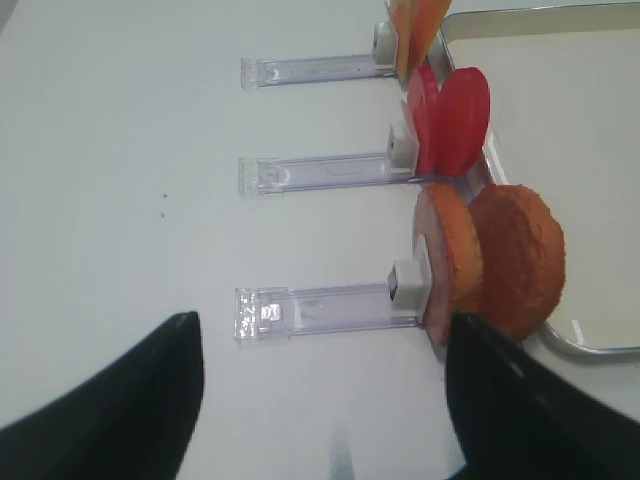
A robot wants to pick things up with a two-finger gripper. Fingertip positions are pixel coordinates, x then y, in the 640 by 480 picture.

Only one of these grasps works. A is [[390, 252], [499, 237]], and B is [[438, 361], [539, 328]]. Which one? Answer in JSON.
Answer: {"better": "A", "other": "misses"}

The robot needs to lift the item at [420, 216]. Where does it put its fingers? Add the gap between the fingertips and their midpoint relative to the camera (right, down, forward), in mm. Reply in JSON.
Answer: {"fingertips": [[402, 245], [489, 249]], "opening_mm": 50, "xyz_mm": [73, 18, 288]}

